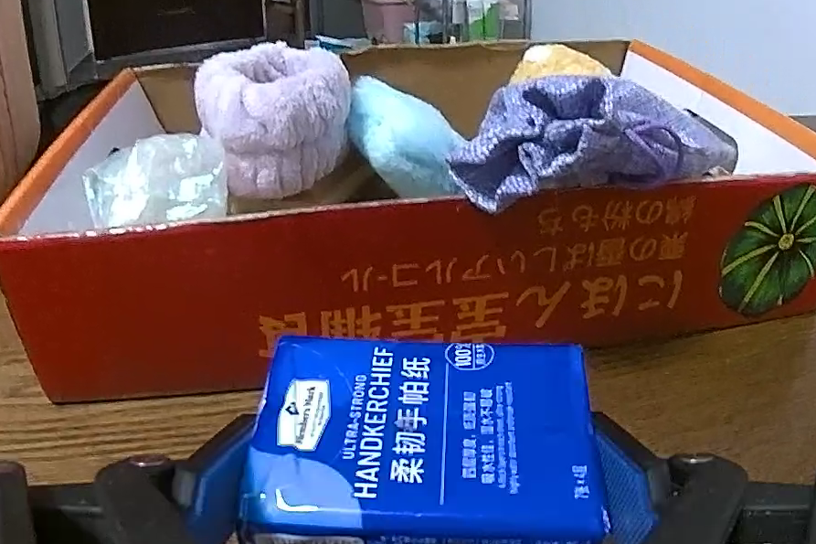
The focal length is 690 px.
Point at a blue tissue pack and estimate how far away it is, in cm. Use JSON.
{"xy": [394, 458], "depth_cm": 12.8}
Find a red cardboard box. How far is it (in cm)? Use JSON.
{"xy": [145, 310], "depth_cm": 20.6}
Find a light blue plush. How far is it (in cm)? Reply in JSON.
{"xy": [405, 136], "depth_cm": 30.1}
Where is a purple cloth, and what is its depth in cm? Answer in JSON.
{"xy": [552, 133], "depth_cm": 17.5}
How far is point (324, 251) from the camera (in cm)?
20.6
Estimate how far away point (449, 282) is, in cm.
22.0
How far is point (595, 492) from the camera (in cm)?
12.1
